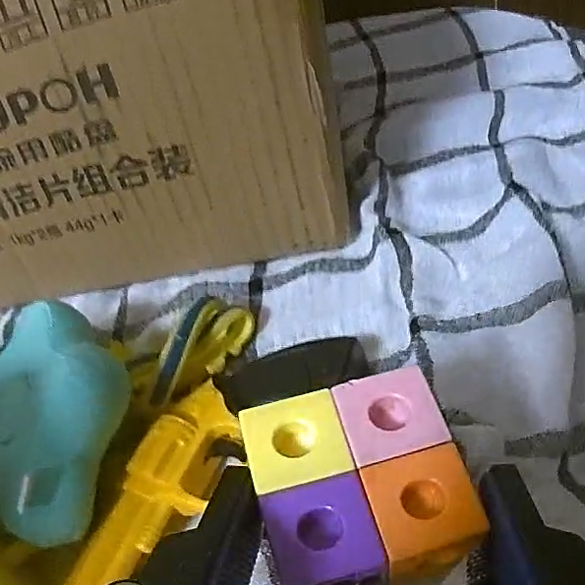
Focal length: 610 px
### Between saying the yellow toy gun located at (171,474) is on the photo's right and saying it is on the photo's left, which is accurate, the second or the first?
The second.

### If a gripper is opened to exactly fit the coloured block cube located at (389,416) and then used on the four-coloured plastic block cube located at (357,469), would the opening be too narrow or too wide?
Too narrow.

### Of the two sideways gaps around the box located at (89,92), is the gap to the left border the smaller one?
Yes.

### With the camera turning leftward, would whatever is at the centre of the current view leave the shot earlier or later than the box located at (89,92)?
Earlier.

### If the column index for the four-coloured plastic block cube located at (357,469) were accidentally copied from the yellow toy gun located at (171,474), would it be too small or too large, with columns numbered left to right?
Too small.

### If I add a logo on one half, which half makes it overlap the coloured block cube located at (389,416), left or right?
Right.

